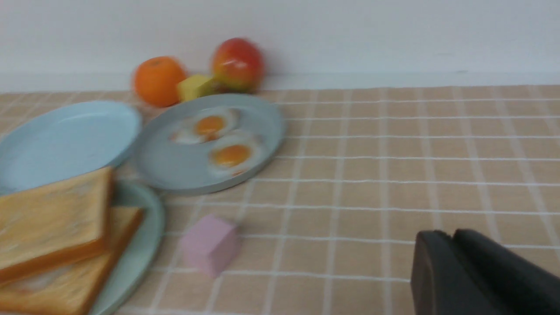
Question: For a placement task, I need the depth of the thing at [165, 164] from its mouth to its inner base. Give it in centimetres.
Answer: 1.5

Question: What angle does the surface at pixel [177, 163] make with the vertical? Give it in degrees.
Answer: 89

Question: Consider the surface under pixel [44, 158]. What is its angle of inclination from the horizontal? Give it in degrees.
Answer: 1

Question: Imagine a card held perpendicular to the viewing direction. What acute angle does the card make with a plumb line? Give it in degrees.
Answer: 39

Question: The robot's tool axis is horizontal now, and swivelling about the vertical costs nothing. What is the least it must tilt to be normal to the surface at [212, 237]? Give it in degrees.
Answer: 89

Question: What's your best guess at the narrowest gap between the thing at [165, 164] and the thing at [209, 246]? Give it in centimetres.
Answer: 6.2

